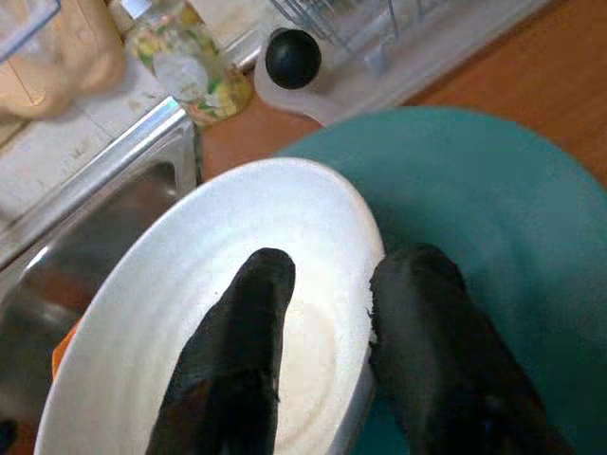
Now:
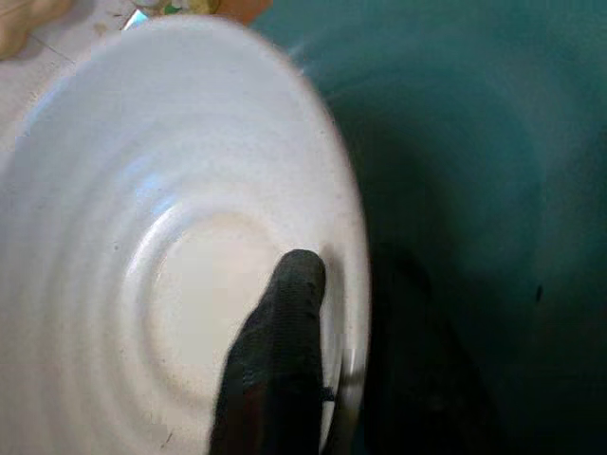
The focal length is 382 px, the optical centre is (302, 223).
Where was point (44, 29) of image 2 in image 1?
[85, 100]
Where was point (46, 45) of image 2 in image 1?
[84, 113]
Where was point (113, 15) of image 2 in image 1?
[148, 96]
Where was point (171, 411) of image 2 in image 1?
out of view
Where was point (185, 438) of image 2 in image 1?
out of view
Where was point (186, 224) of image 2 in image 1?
hidden
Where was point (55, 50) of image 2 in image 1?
[91, 118]
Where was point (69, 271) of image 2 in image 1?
[103, 345]
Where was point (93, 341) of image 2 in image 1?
[114, 412]
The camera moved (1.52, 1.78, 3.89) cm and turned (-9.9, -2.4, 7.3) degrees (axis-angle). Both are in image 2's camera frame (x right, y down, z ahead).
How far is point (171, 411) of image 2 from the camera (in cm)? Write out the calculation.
In image 1: out of view, so can't triangulate
Depth by eye ≈ 13.4 cm
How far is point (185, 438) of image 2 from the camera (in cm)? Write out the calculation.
In image 1: out of view, so can't triangulate
Depth by eye ≈ 12.7 cm
